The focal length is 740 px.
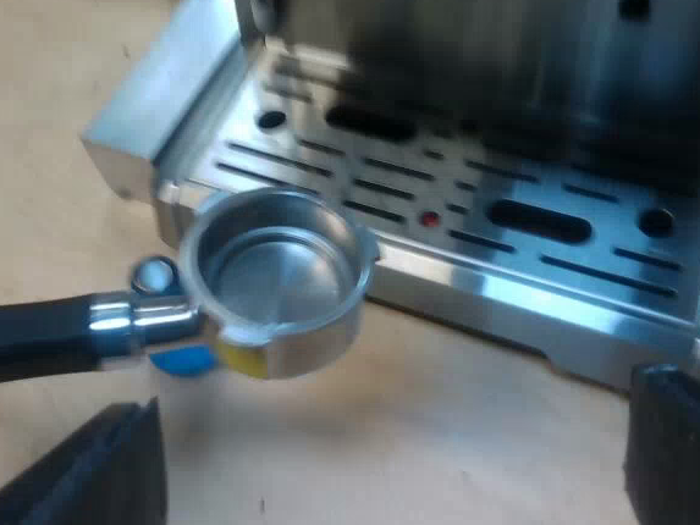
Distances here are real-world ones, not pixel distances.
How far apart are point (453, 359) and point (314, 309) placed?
0.178 metres

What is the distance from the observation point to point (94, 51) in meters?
0.576

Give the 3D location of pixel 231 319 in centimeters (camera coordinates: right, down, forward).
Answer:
(-3.6, 1.7, 22.6)

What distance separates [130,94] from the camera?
474 mm

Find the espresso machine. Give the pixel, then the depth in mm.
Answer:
[488,206], 395 mm

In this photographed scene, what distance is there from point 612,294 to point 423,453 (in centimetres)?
12.5

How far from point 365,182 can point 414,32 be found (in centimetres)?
9.1

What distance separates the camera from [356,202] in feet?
1.334

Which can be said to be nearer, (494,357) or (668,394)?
(668,394)

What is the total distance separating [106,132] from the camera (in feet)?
1.508

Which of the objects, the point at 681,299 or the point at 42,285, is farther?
the point at 42,285

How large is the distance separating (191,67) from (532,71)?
8.41 inches

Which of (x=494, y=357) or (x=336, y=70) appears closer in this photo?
(x=494, y=357)

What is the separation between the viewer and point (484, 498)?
0.370 meters

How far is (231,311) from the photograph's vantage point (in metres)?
0.248

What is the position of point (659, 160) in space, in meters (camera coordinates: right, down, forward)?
(0.166, -0.055, 0.400)

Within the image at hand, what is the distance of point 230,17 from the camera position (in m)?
0.503

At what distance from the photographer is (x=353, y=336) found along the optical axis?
0.253 m
